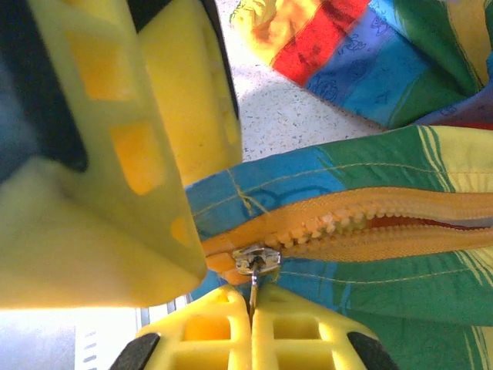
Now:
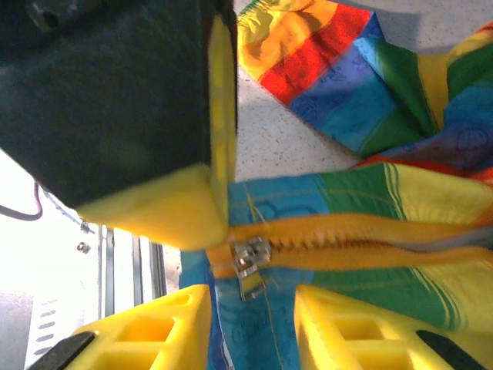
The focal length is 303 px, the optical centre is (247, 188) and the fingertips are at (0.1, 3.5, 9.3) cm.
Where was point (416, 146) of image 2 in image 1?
[456, 108]
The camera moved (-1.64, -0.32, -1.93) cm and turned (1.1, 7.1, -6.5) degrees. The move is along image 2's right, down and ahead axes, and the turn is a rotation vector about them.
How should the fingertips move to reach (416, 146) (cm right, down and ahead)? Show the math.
Same point in image 1: (456, 108)
Lens distortion: small
Without the rotation = (456, 108) rotated by (-1.1, -7.1, 6.5) degrees = (411, 140)
Shift in y = 140 - 146 = -6 px, too small to triangulate
Depth ≈ 28.5 cm
Right of the camera ≈ 16.1 cm
Down from the camera ≈ -4.0 cm
Offset = (right, down, depth) - fingertips = (16.1, -4.0, 28.5) - (0.1, 3.5, 9.3) = (16.0, -7.5, 19.2) cm
Would closing now pinch that exact spot? no
